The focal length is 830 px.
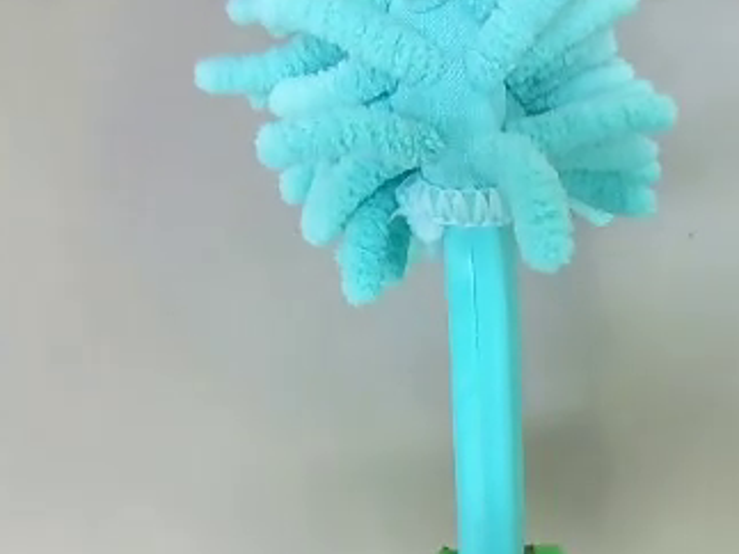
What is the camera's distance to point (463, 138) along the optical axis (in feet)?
0.397

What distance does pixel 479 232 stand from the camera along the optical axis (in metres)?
0.122

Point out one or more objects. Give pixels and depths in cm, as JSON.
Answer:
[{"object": "duster", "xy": [438, 17], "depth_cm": 12.3}]

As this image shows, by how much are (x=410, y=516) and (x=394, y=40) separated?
0.166 meters

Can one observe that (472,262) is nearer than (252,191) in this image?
Yes

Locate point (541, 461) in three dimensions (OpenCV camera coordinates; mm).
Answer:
(49, 53, 232)

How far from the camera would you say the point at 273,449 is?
258 mm

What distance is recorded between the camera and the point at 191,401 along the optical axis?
0.871ft

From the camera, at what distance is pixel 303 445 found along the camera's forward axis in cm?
25.5

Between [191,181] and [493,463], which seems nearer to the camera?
[493,463]

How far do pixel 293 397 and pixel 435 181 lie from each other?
145 millimetres

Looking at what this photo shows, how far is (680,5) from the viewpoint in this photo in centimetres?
20.8

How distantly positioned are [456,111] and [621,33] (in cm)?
11.5

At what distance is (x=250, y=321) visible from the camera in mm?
256

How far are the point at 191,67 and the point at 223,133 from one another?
0.96 inches

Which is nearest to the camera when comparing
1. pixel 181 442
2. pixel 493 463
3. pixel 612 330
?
pixel 493 463

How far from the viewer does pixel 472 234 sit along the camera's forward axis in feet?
0.400

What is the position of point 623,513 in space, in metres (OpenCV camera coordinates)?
(0.073, 0.068, 0.227)
